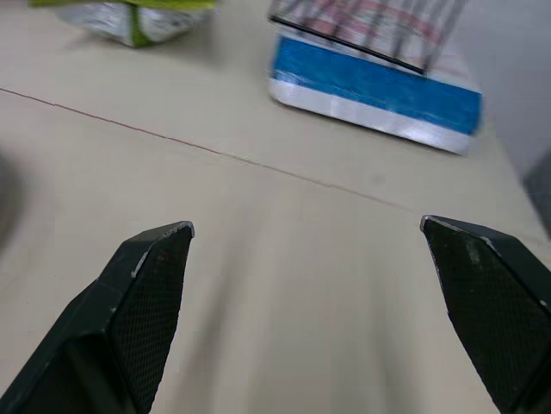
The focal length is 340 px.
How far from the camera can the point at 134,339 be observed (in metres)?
0.06

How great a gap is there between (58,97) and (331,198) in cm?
21.4

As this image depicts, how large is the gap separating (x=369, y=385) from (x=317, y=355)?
0.03 metres

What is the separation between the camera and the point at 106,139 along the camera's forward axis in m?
0.23

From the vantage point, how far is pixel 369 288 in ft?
0.62

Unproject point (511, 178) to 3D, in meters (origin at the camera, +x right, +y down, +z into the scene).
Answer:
(0.218, -0.028, 0.308)

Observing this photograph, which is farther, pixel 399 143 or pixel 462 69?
pixel 462 69

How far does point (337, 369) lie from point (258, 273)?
0.06 metres

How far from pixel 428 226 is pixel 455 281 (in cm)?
1.8

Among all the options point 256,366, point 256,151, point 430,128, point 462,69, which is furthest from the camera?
point 462,69

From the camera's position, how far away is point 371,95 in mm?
295

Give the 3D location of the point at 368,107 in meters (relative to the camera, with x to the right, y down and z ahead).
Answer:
(0.080, -0.088, 0.294)

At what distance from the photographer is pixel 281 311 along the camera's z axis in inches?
6.55

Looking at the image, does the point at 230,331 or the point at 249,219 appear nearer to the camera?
the point at 230,331

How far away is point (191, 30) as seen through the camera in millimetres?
375

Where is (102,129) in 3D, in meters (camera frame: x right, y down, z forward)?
(-0.121, -0.055, 0.232)

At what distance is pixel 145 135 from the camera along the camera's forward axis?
23.7cm

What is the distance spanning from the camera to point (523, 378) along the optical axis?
0.06 metres

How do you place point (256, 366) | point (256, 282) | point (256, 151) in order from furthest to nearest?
point (256, 151), point (256, 282), point (256, 366)

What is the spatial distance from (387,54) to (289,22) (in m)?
0.10

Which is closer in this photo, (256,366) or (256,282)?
(256,366)

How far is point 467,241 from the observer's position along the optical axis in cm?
7.8

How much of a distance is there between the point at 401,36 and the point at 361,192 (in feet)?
0.75
